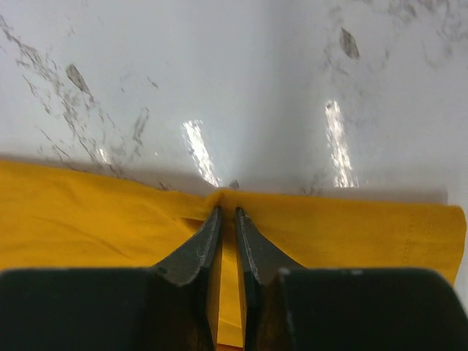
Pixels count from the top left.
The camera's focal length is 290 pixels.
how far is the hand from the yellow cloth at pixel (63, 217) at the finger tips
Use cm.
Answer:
10.2 centimetres.
